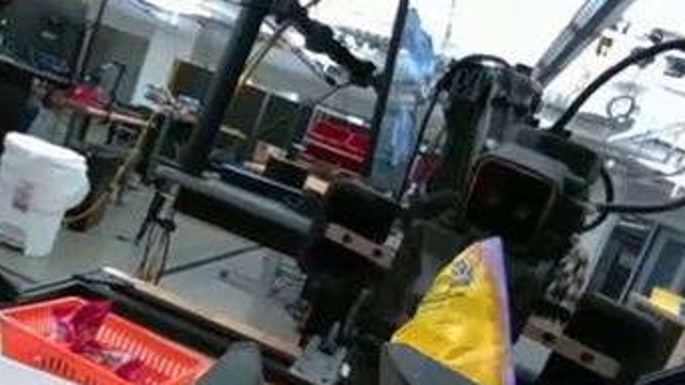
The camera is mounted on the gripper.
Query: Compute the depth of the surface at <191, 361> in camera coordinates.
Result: 56.7 centimeters.
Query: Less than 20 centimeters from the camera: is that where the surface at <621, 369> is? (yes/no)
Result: No.
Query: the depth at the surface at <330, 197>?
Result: 37.8 centimeters.
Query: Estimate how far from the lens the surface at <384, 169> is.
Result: 114.6 centimeters.
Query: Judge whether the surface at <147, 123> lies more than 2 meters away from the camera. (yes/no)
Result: Yes.
